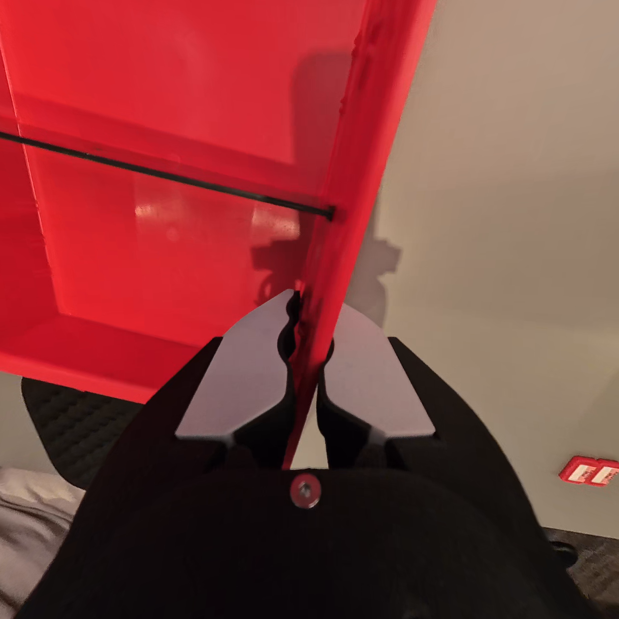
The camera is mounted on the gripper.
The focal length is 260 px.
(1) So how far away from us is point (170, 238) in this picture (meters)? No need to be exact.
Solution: 0.17 m
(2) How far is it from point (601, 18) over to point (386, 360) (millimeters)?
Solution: 186 mm
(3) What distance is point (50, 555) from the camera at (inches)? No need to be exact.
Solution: 14 in
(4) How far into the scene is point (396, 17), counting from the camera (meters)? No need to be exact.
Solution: 0.06 m
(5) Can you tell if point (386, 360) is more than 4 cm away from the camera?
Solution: Yes
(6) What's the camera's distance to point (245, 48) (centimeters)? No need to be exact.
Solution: 13 cm
